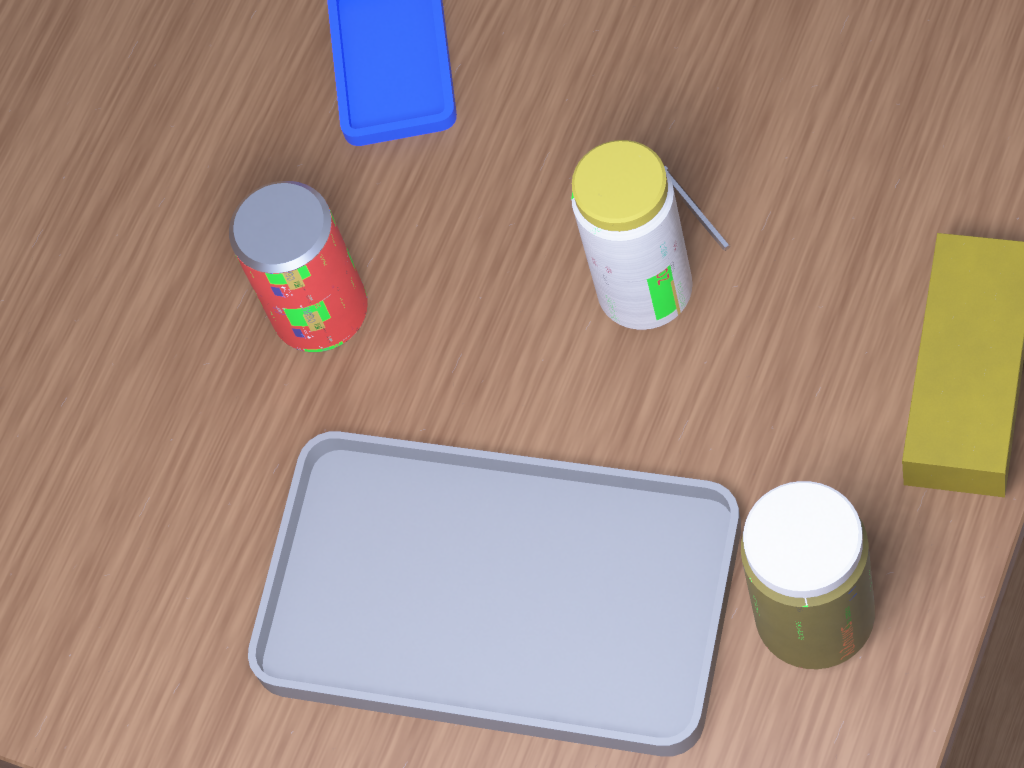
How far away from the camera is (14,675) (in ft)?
5.746

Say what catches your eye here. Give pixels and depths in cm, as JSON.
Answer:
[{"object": "hex key", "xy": [698, 213], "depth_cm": 181.2}, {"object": "block", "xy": [968, 368], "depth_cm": 169.8}]

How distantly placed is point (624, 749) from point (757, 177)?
40.3 cm

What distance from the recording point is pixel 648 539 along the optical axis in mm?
1721

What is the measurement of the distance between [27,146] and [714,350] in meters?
0.515

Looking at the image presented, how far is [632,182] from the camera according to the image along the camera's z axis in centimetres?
166.5

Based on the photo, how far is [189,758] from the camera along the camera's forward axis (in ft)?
5.606

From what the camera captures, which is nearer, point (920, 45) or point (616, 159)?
point (616, 159)

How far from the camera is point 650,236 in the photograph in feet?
5.500

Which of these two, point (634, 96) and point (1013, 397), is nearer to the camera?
point (1013, 397)

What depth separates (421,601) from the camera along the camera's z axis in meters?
1.726

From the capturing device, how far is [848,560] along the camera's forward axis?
5.102 ft

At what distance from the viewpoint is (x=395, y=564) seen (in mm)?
1740

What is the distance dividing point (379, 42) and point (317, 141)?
8.6 cm

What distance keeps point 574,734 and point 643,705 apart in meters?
0.048

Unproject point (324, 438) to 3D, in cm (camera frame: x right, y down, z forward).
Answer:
(-12.1, 3.5, 176.5)

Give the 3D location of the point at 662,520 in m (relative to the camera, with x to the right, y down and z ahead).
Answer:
(0.095, 0.086, 1.725)
